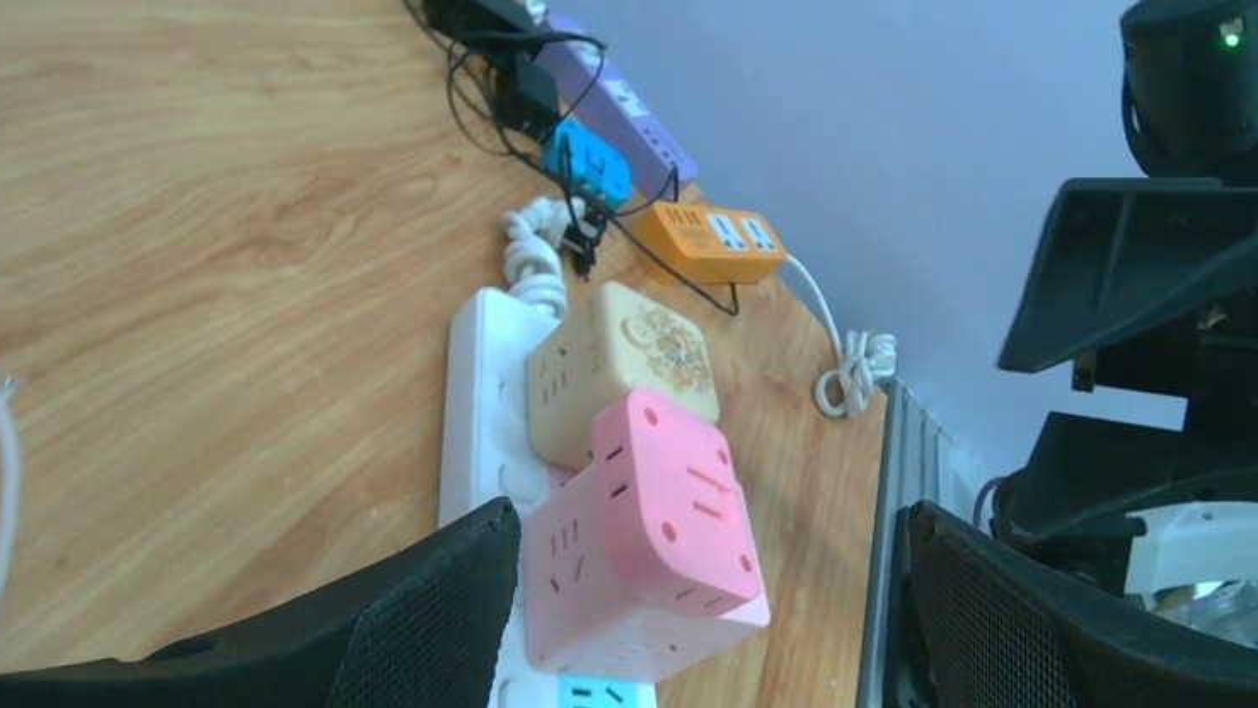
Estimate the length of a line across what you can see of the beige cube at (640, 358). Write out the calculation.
Actual size ~ 7.9 cm
Endpoints: (525, 398), (704, 337)
Size in the image = sqrt((704 - 525)**2 + (398 - 337)**2) = 189 px
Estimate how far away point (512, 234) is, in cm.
39.2
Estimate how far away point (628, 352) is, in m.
0.28
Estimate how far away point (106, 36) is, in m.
0.29
